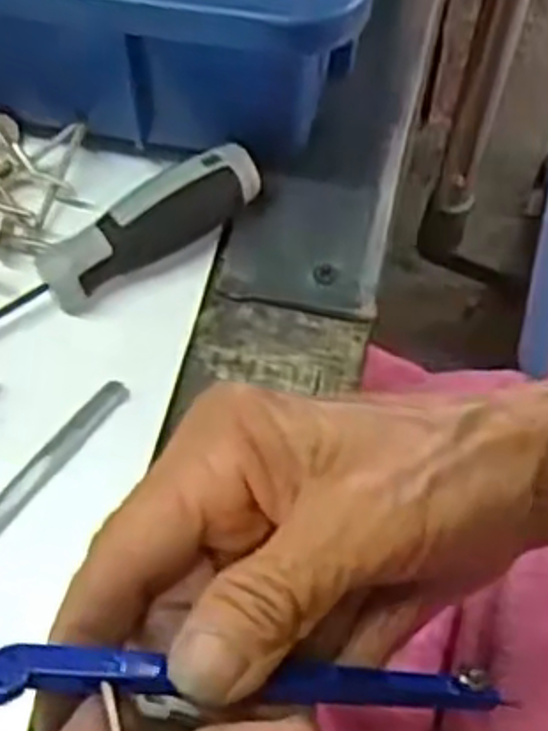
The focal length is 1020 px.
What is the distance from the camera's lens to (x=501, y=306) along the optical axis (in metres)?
1.15

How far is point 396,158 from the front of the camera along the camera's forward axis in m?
0.36

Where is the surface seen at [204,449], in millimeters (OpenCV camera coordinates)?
(-15, 19, 224)

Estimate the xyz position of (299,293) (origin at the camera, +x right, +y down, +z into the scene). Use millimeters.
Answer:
(8, -22, 333)

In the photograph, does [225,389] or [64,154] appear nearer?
[225,389]

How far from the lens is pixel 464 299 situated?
1.18 meters

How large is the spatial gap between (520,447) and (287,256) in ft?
0.43

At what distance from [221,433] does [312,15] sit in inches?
5.15

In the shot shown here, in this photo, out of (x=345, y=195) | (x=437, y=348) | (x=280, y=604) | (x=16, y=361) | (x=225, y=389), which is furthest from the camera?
(x=437, y=348)

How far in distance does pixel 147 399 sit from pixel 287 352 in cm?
4.7

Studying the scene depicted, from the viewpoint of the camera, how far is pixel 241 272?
1.109ft

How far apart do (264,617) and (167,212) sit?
16.1 centimetres

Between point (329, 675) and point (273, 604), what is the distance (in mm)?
29

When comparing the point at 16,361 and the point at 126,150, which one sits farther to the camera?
the point at 126,150

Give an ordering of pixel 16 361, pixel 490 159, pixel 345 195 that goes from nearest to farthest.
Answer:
pixel 16 361 → pixel 345 195 → pixel 490 159

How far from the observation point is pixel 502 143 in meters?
1.27

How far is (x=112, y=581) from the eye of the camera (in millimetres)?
214

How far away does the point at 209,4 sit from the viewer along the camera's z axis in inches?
11.58

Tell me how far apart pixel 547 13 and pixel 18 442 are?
1291 mm

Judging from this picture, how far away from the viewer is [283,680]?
0.22m

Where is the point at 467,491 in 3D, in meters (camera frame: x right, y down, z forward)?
(0.041, 0.027, 0.219)

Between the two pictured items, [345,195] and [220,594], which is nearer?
[220,594]

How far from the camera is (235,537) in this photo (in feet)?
0.75
